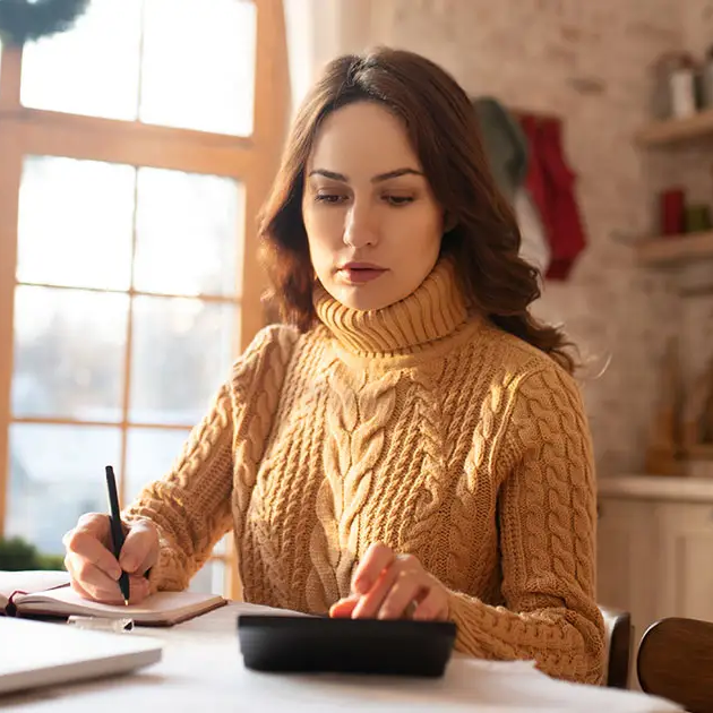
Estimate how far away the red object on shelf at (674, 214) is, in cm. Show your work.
Edges: (672, 187), (672, 236)
Actual size: about 17.4 cm
Apparent size = 236 - 187 = 49 px
Focal length: about 1200 px
Depth = focal length * actual size / apparent size = 1200 * 17.4 / 49 = 426.1 cm
